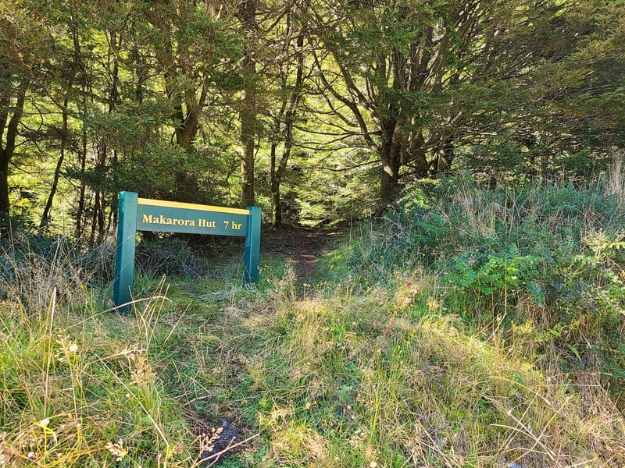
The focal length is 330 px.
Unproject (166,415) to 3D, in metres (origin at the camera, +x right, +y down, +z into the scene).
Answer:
(-0.81, 1.01, 1.84)

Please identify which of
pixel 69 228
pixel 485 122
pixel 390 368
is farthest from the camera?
pixel 69 228

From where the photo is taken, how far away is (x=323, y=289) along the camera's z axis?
11.8 ft

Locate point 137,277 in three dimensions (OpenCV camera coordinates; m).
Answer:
(-2.05, 0.51, 3.88)

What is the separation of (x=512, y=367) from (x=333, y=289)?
183cm

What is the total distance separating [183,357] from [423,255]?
2976mm

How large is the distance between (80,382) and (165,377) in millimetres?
547

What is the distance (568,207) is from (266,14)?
16.8ft

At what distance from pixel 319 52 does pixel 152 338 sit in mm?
7125

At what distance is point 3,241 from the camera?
14.0 ft

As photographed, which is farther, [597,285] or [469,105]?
[469,105]

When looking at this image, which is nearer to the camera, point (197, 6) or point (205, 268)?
point (197, 6)

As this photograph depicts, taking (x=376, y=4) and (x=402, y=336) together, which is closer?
(x=402, y=336)

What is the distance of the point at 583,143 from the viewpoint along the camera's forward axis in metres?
6.34

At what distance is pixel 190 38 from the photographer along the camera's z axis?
12.3 ft

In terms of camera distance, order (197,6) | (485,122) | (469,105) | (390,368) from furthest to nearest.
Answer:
(485,122) > (469,105) > (197,6) > (390,368)

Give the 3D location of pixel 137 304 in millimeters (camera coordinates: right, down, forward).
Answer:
(-1748, 705, 3295)

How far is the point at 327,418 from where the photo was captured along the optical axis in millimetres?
2002

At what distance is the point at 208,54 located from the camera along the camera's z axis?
408 cm

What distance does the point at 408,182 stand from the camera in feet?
25.8

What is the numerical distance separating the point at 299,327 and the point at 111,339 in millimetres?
1356

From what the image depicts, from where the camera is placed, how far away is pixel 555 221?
3.87 meters

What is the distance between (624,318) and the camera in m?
2.73
